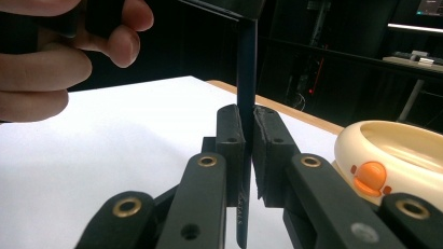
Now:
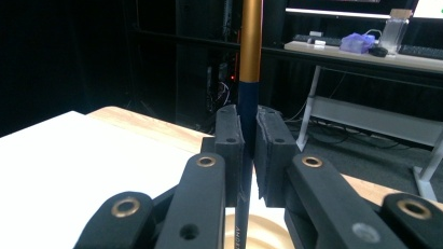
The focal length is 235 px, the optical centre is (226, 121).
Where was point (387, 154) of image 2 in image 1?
out of view
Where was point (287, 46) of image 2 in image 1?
[385, 59]
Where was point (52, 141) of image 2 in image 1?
[181, 91]
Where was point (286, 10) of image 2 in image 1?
[388, 25]
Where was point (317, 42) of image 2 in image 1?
[423, 60]
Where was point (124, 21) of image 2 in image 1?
[225, 22]
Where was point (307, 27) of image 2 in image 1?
[409, 46]
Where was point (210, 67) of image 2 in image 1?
[292, 76]
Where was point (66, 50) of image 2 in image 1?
[175, 40]
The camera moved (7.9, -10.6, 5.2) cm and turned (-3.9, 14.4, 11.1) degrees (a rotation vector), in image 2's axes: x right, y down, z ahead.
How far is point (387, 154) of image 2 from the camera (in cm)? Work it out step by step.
In image 1: out of view, so can't triangulate
Estimated depth: about 165.4 cm
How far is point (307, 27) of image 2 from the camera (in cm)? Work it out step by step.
In image 1: (409, 46)
Lens distortion: small
Without the rotation = (409, 46) rotated by (3.9, -14.4, -11.1) degrees = (316, 14)
Disparity in y = 14 - 27 = -13 px
Pixels from centre = 14 - 121 = -107 px
Depth = (focal length * move down - pixels from centre * move ahead) / disparity = (235 * (-10.6) - (-107) * 5.2) / (-13) = (-2491 - (-556.4)) / (-13) = -1934.6 / (-13) = 148.8 cm
